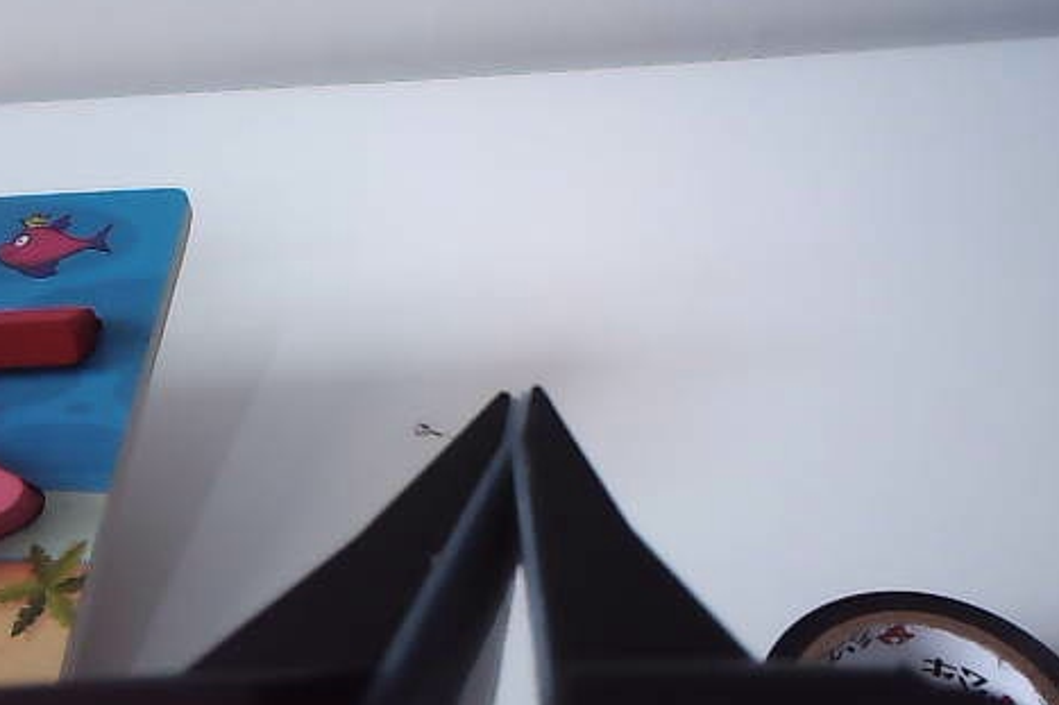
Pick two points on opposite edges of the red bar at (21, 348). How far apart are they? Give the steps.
Physical size: about 1.5 cm
Opposite edges: (19, 309), (23, 370)
Apparent size = sqrt((23 - 19)^2 + (370 - 309)^2) = 61 px
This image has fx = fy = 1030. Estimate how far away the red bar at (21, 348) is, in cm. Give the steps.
Depth = focal length * physical size / apparent size = 1030 * 1.5 / 61 = 25.3 cm
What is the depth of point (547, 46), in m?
0.565
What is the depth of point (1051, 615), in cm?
23.9
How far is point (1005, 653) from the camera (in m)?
0.197
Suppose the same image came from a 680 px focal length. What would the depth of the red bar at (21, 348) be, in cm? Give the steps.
Depth = focal length * physical size / apparent size = 680 * 1.5 / 61 = 16.7 cm
